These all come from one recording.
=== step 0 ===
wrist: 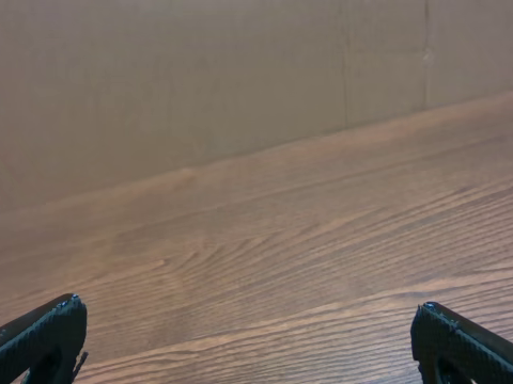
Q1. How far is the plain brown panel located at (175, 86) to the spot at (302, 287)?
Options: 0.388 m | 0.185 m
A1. 0.388 m

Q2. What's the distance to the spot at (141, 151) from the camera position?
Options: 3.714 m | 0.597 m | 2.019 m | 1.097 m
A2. 0.597 m

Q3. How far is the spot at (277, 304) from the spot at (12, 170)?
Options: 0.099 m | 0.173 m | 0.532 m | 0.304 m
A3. 0.532 m

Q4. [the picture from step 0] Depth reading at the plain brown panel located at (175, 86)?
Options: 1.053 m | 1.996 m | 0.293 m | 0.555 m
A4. 0.555 m

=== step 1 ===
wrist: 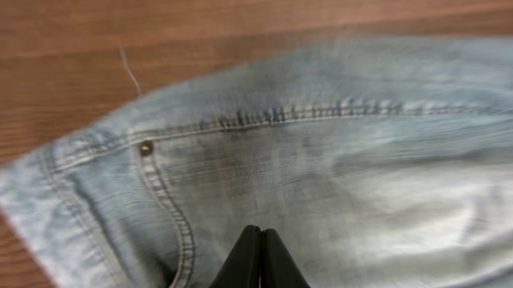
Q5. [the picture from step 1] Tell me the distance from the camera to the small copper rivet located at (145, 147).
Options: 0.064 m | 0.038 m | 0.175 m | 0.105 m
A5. 0.175 m

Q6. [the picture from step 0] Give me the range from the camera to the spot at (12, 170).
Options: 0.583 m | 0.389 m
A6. 0.583 m

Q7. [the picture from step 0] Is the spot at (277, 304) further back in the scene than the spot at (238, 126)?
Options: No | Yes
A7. No

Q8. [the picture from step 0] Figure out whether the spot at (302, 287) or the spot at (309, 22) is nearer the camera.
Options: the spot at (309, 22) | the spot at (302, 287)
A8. the spot at (302, 287)

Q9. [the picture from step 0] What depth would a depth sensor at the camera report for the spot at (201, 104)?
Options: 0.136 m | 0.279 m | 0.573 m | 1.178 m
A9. 0.573 m

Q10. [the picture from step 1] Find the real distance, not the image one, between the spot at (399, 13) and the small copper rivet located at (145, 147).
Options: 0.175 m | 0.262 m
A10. 0.175 m

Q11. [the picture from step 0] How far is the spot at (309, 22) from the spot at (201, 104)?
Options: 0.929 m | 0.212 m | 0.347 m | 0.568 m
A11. 0.212 m

